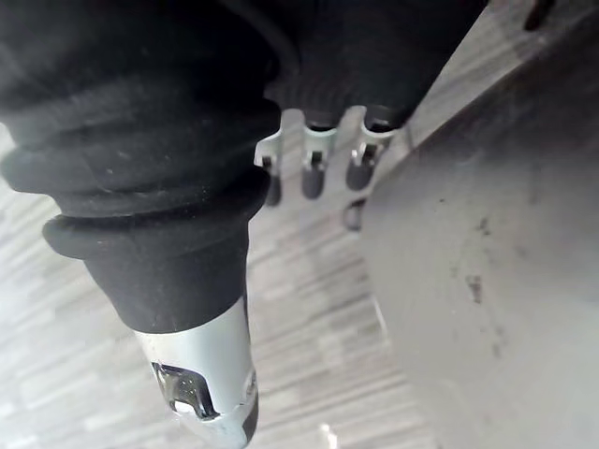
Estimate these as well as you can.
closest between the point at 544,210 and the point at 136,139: point at 136,139
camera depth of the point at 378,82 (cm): 8.9
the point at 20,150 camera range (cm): 4.8
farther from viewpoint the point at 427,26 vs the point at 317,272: point at 317,272
